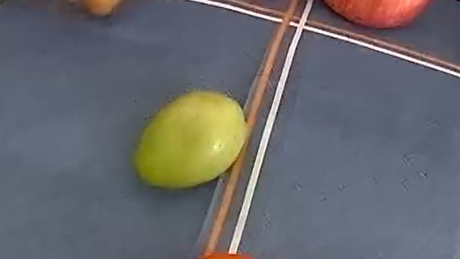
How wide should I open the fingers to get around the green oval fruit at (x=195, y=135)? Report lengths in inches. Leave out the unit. 2
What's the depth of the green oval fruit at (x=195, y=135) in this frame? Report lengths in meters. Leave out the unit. 0.20
